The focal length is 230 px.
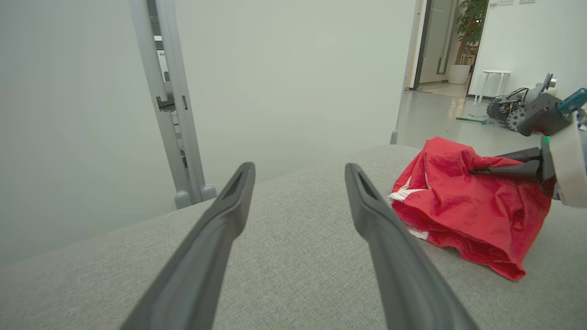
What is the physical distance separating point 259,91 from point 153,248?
490 mm

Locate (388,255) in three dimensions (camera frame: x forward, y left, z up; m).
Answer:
(0.067, -0.029, -0.030)

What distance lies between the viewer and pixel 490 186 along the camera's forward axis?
0.28 metres

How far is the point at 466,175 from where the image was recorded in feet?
0.99

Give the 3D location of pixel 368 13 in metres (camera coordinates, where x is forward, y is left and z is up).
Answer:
(0.766, -0.262, 0.496)

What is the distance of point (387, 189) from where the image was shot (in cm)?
37.7

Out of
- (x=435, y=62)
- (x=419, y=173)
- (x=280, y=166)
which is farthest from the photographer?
(x=435, y=62)

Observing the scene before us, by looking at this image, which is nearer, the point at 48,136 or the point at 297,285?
the point at 297,285

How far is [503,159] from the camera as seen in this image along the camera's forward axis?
0.929 ft

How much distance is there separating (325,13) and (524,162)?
0.64m

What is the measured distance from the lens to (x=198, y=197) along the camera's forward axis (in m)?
0.65

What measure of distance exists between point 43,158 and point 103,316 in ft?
1.49

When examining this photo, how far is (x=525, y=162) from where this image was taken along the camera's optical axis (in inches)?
10.67

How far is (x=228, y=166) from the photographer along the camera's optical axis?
670mm

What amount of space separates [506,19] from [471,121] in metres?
1.59

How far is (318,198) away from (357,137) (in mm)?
646

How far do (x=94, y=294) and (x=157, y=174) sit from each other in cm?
41.5

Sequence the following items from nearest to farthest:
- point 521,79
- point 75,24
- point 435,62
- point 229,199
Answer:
point 229,199 → point 75,24 → point 521,79 → point 435,62

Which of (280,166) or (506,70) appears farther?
(506,70)

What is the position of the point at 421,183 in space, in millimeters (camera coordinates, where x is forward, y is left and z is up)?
(309, -179, -37)

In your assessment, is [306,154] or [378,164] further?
[306,154]

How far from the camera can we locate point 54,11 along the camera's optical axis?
384 millimetres

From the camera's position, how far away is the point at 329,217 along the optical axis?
0.31m
